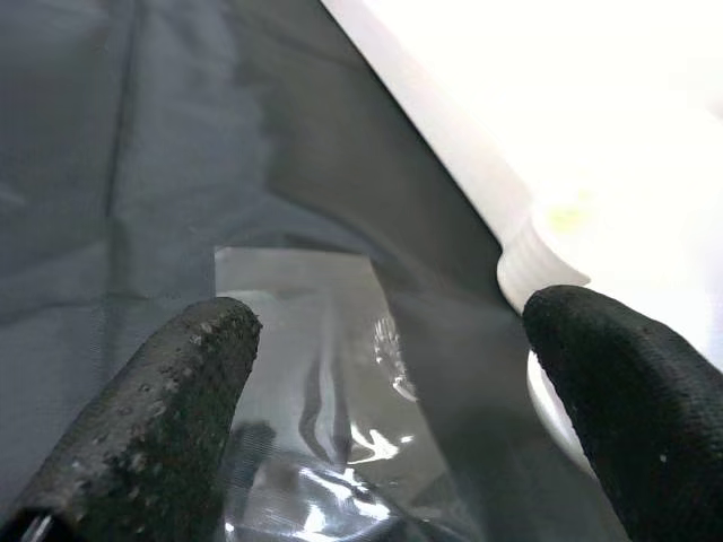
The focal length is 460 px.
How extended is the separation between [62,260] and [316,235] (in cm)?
9.2

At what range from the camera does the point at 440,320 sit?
0.624ft

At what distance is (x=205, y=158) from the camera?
208 mm

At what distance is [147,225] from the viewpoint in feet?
0.566

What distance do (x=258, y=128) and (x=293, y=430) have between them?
0.536 ft

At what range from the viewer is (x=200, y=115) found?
0.229 metres

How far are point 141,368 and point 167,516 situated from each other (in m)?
0.021

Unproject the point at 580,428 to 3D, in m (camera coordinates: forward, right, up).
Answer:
(0.083, 0.039, -0.029)

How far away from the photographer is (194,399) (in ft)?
0.231

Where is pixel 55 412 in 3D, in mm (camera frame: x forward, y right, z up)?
(119, -81, -37)

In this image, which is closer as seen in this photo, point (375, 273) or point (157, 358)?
point (157, 358)

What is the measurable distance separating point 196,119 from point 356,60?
0.143 m

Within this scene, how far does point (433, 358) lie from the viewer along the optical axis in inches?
6.74

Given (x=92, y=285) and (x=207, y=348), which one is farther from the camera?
(x=92, y=285)

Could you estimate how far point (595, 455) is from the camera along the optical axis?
78mm

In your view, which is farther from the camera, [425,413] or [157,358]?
[425,413]

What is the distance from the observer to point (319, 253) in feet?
0.633

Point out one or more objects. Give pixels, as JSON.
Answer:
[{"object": "clear plastic bag", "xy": [327, 373]}]
